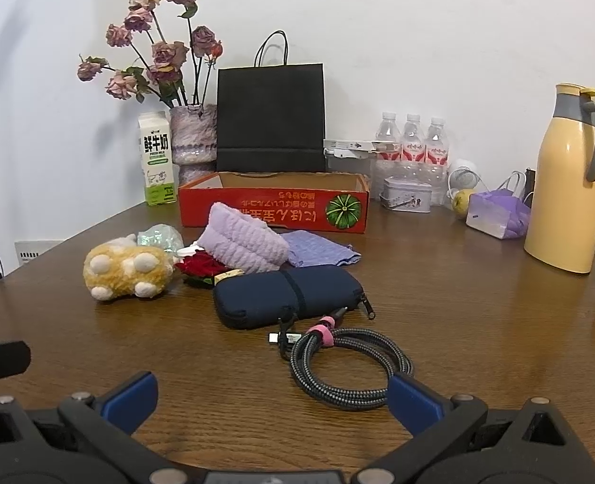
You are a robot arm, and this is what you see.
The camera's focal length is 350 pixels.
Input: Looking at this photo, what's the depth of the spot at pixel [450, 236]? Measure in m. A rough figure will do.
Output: 0.60
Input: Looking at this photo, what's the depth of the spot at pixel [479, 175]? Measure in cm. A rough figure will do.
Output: 78
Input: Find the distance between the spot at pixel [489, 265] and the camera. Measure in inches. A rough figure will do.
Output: 19
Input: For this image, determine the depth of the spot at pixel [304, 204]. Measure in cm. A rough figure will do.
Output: 58
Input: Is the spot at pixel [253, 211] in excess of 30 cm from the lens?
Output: Yes.
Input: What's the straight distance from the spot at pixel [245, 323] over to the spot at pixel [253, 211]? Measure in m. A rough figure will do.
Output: 0.32
